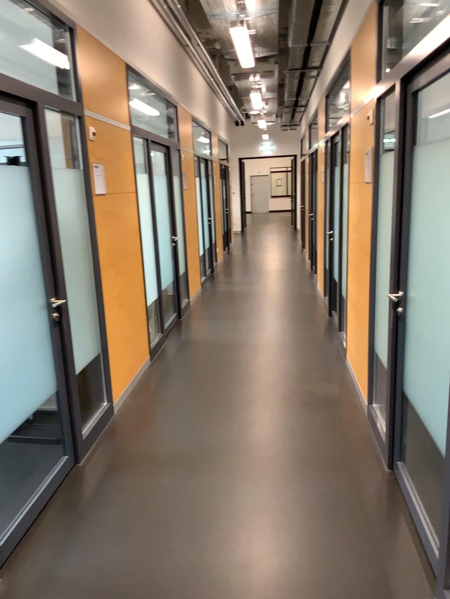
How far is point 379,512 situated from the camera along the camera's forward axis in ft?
7.95

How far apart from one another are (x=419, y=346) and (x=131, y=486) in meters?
1.69

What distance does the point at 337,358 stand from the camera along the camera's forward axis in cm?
453

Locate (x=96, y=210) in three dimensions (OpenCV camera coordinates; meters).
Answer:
(-0.89, -0.58, 3.47)

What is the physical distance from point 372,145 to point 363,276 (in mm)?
828

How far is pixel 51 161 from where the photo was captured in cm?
279

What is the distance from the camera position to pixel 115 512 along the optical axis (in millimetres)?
2508

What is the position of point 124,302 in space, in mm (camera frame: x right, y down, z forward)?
(-809, 73, 4031)

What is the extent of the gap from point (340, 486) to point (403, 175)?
1.63m

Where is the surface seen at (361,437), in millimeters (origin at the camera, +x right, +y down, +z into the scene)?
(862, 911, 3127)

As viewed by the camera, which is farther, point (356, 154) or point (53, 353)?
point (356, 154)

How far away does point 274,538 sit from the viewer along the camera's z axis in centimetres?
227

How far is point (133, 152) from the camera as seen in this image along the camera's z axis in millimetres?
4543

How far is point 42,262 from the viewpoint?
2.65m

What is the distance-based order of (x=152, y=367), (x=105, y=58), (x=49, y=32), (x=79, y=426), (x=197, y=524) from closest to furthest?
(x=197, y=524), (x=79, y=426), (x=49, y=32), (x=105, y=58), (x=152, y=367)

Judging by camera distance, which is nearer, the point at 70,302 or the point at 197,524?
the point at 197,524

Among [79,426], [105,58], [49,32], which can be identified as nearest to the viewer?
[79,426]

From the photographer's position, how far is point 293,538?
7.43 feet

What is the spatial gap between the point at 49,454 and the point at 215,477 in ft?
3.57

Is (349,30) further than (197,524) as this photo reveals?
Yes

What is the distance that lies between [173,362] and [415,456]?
7.72ft

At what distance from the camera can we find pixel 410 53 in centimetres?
197

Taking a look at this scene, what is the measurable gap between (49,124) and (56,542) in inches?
85.2
